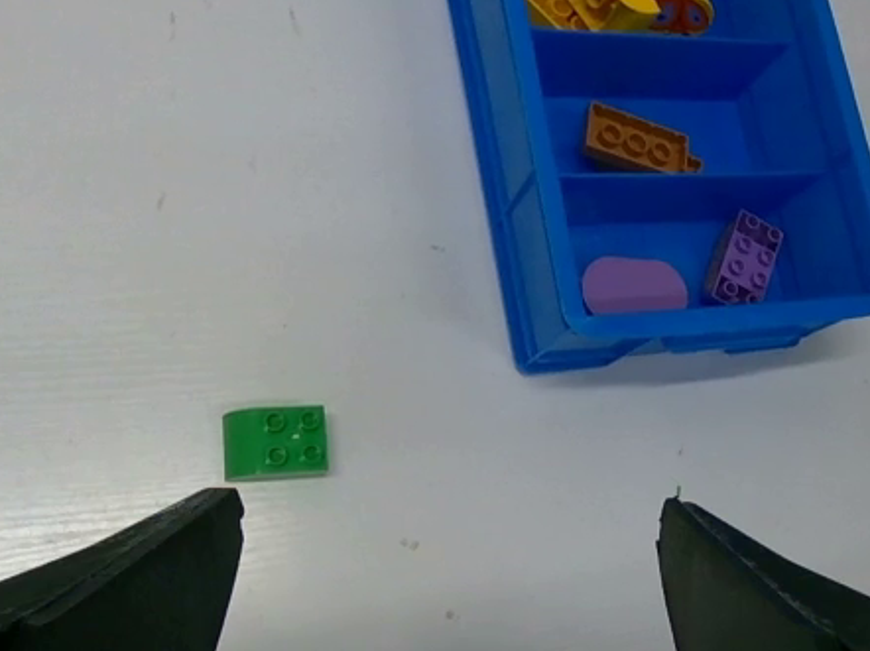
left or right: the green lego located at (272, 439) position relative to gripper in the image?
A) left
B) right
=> A) left
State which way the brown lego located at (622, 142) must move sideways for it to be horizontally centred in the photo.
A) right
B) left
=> B) left
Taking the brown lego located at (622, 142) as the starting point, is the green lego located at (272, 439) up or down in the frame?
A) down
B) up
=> A) down
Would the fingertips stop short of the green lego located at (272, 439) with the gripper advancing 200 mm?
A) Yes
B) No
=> B) No
